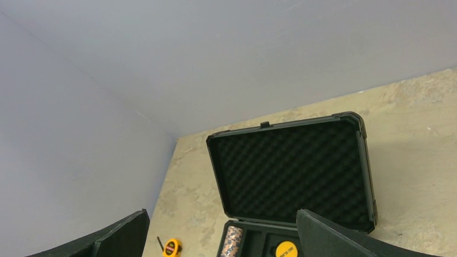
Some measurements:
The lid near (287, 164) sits 39.5 centimetres from the gripper's fingertips.
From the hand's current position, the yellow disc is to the right.
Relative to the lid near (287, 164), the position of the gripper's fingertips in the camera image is lower.
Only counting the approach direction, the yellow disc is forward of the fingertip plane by 16.1 centimetres.
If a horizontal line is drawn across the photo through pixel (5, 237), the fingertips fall above it.
